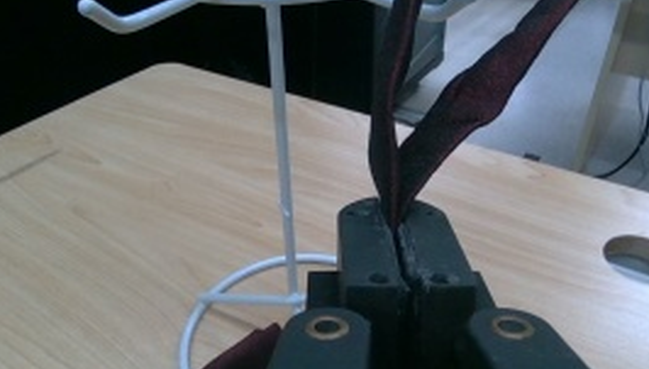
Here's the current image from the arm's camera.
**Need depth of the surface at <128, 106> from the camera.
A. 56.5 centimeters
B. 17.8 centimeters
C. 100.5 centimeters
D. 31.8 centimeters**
A. 56.5 centimeters

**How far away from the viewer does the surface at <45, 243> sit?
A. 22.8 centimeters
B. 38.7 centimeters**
B. 38.7 centimeters

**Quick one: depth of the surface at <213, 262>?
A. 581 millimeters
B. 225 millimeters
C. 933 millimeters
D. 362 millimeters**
D. 362 millimeters

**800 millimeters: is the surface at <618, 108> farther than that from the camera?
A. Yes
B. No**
A. Yes

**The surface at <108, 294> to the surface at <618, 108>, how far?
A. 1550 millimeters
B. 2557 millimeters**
A. 1550 millimeters

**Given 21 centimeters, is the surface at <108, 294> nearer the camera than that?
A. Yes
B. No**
B. No

